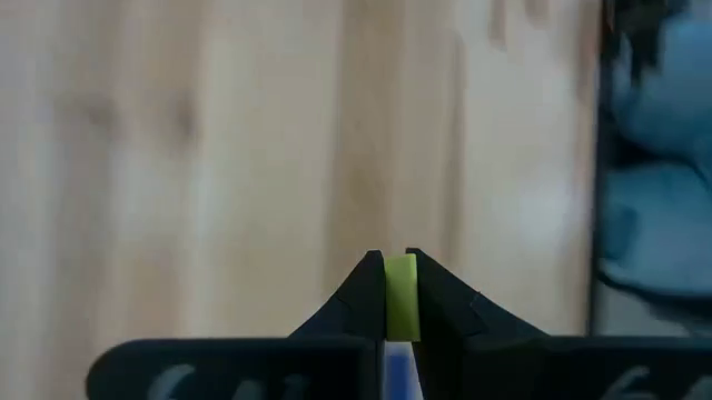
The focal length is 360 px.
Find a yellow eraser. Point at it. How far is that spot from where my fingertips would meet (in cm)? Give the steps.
Where the fingertips would meet: pixel (393, 266), depth ≈ 11.0 cm
Yellow eraser: pixel (402, 295), depth ≈ 9.1 cm
Ahead = object depth − fingertip depth = 9.1 − 11.0 = -1.9 cm
Right of the fingertips ≈ 0.1 cm
Down from the fingertips ≈ 0.4 cm
Total distance = √(ahead² + right² + down²) = √((-1.9)² + 0.1² + 0.4²) = 1.9 cm
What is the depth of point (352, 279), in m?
0.083
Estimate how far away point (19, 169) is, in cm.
20.8
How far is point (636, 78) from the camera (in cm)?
31.4
